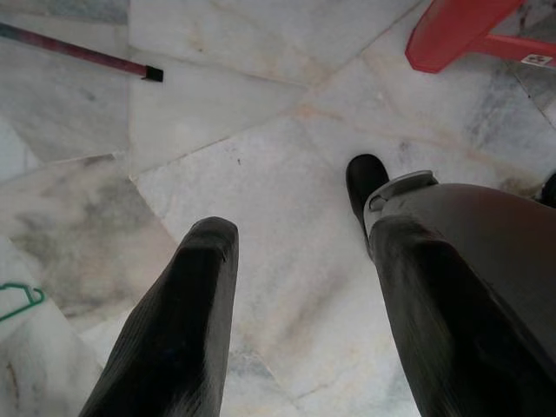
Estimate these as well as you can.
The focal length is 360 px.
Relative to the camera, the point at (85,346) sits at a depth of 28.9 in.
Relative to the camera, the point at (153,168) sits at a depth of 25.9 in.
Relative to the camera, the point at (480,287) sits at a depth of 2.5 in.
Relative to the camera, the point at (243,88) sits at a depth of 24.4 in.
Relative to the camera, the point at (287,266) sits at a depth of 25.6 in.
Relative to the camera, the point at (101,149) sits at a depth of 26.4 in.
